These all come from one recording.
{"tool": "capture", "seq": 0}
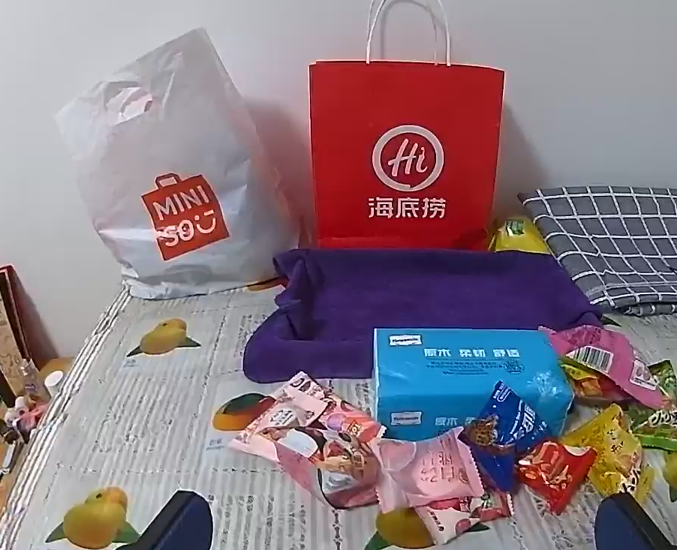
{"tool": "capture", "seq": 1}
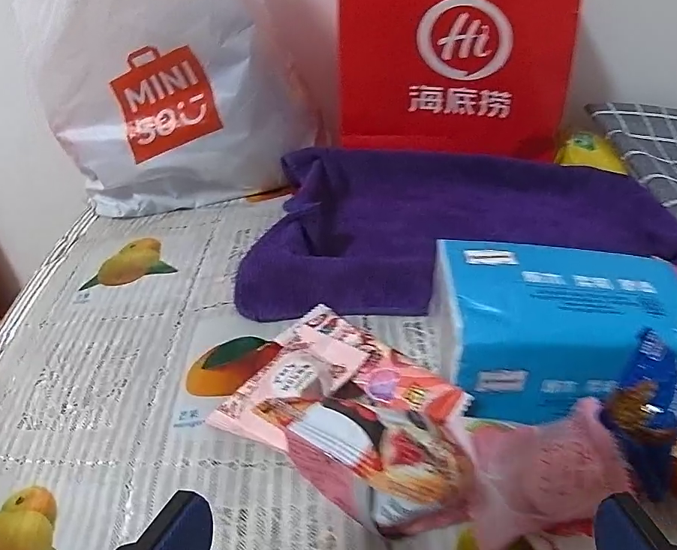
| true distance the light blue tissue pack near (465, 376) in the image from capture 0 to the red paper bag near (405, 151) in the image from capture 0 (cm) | 30.3 |
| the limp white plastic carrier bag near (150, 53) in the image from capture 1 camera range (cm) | 33.9 |
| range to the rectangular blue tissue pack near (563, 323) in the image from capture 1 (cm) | 18.9 |
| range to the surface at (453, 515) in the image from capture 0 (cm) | 26.6 |
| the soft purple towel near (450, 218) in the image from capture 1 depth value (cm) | 38.8 |
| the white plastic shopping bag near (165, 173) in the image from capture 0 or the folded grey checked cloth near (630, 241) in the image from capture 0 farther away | folded grey checked cloth |
